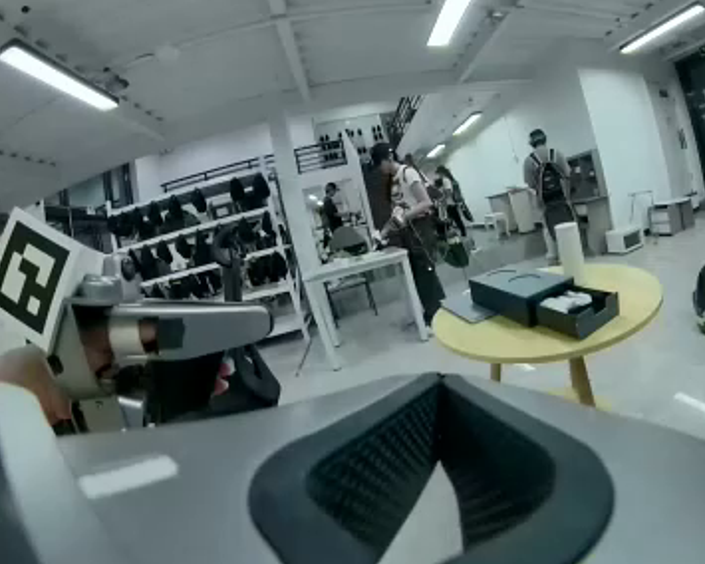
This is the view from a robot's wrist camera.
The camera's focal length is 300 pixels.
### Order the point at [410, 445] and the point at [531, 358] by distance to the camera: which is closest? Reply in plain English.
The point at [410, 445] and the point at [531, 358] differ in depth, and the closer of them is the point at [410, 445].

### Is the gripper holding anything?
No, the gripper in the foreground doesn't appear to be holding anything.

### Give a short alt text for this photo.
A wide-angle gripper view of a bright room with a round yellow table, storage racks and several people in the background.

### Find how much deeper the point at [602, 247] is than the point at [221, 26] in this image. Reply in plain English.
Taking the point at [221, 26] as the reference, the point at [602, 247] is farther away by 0.79 metres.

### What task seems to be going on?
Possibly opening or closing a box's drawer

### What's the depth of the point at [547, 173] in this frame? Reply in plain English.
From the viewpoint of this photo, the point at [547, 173] is 2.71 metres away.

